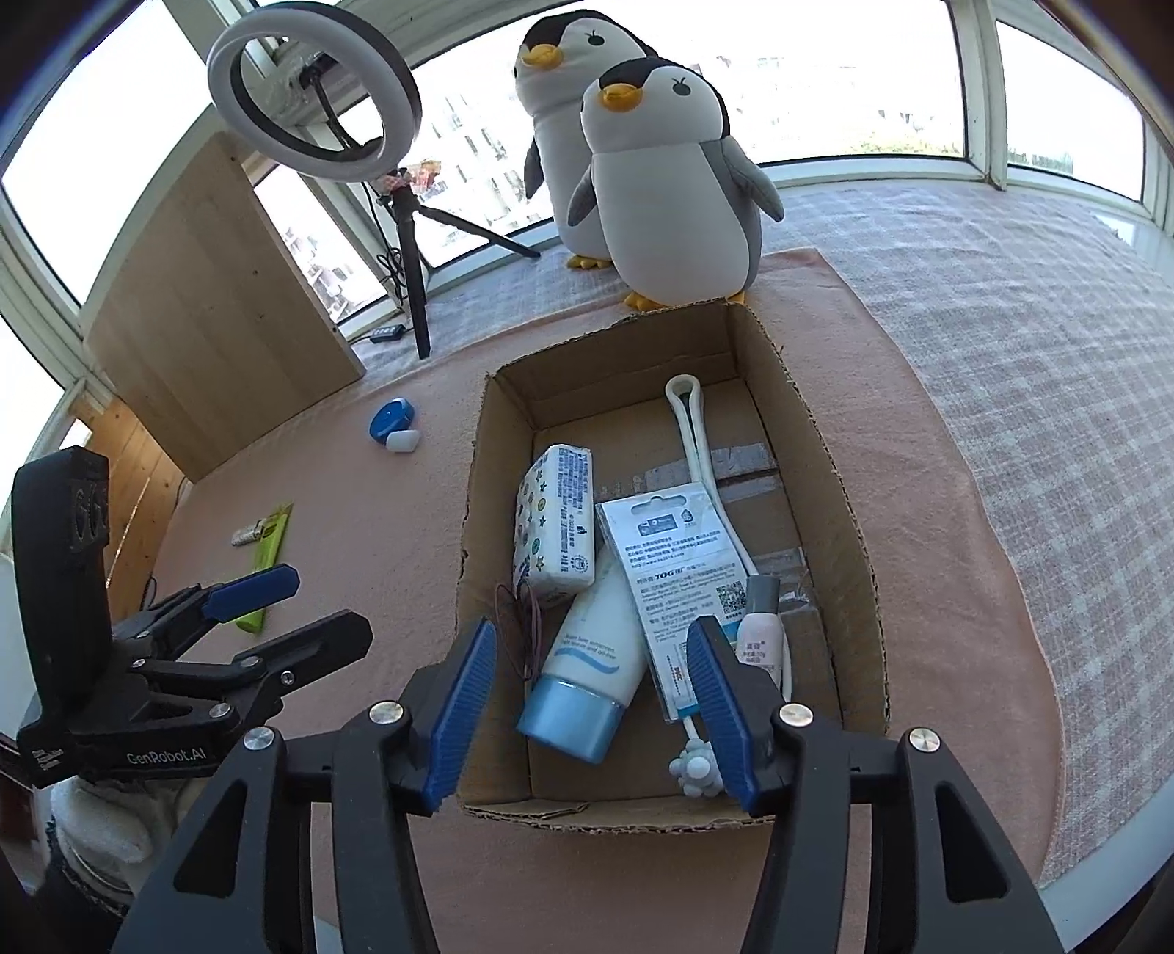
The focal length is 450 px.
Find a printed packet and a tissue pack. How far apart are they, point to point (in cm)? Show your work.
Printed packet: at (676, 566), depth ≈ 20.5 cm
Tissue pack: at (558, 529), depth ≈ 21.5 cm
Offset across the image ≈ 5.7 cm
Depth offset = 21.5 − 20.5 = 1.0 cm
Straight-line distance = √(offset across the image² + depth offset²) = √(5.7² + 1.0²) = 5.8 cm
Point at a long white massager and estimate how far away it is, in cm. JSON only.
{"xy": [698, 456], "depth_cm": 25.1}
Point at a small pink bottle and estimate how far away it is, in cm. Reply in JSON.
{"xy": [760, 639], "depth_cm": 17.0}
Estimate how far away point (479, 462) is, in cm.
24.9
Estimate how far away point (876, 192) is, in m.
0.377
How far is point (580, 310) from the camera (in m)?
0.400
